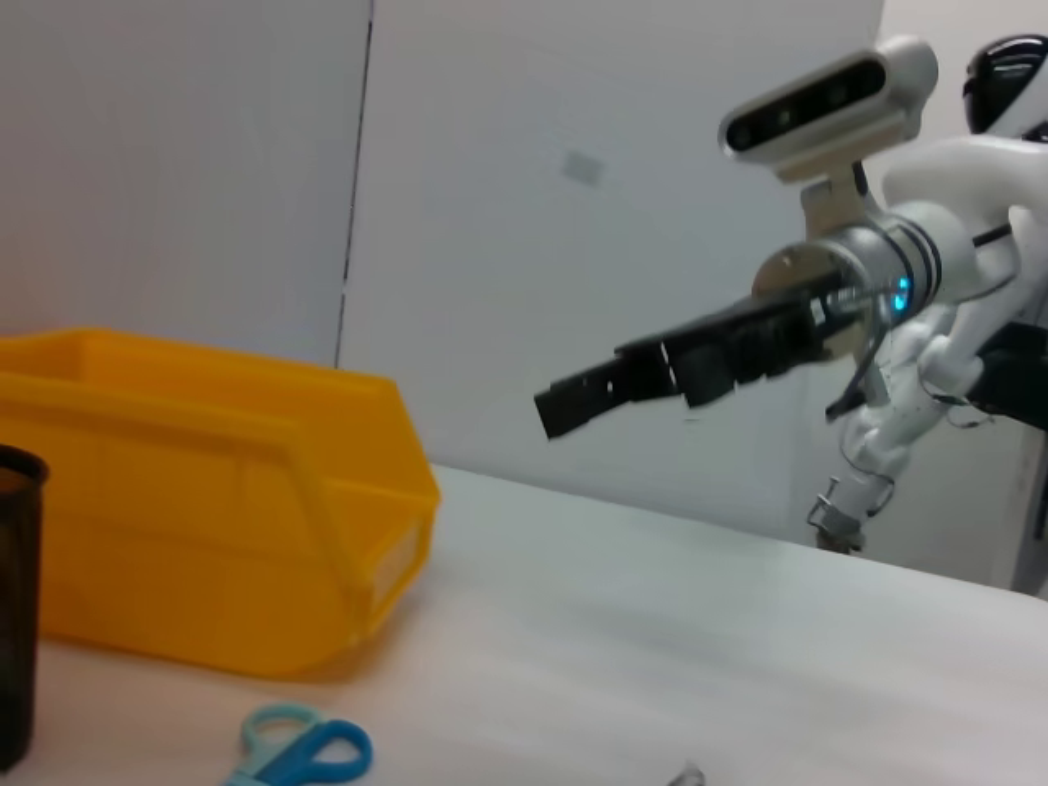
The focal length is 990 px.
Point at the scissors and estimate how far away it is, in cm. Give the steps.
Location: (285, 762)
Edges: (244, 745), (370, 745)
Apparent size = 370 - 244 = 126 px
True size ~ 4.8 cm
Distance from the camera = focal length * true size / apparent size = 990 * 4.8 / 126 = 37.7 cm
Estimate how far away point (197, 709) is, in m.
0.413
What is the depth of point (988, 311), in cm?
178.7
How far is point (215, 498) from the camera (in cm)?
42.4
